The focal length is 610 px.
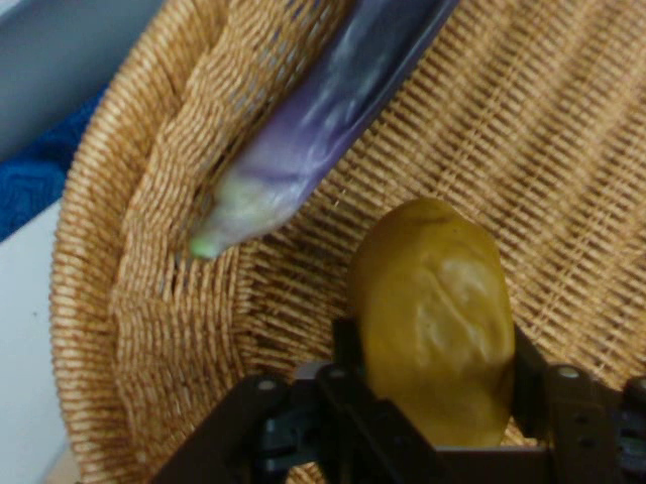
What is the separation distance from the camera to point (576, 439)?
105 mm

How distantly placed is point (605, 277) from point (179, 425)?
174mm

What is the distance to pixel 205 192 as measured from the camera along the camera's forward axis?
0.230 metres

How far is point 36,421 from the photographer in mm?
233

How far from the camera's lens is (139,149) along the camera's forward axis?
205 millimetres

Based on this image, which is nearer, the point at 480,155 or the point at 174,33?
the point at 174,33

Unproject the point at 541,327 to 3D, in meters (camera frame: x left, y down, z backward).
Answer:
(-0.086, 0.034, -0.244)

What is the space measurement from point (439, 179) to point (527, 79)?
0.058 meters

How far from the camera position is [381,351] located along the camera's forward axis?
155mm

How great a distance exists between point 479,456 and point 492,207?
0.155 m

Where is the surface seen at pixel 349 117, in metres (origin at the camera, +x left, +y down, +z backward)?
(-0.010, -0.047, -0.229)

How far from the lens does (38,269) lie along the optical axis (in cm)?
24.0

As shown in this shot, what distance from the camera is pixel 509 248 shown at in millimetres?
248

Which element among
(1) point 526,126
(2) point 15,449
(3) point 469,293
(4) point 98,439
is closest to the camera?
(3) point 469,293

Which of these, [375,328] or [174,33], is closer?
[375,328]

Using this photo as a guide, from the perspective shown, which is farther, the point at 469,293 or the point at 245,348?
the point at 245,348

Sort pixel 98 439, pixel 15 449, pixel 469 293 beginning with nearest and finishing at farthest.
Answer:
pixel 469 293 < pixel 98 439 < pixel 15 449

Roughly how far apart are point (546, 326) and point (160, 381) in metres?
0.149

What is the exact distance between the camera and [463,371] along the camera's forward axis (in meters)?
0.151

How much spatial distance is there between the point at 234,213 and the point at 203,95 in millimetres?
44

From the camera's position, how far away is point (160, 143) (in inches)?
8.37

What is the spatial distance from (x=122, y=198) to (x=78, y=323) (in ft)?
0.144

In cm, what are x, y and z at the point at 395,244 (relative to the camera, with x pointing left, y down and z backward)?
(-1.9, 0.1, -16.4)
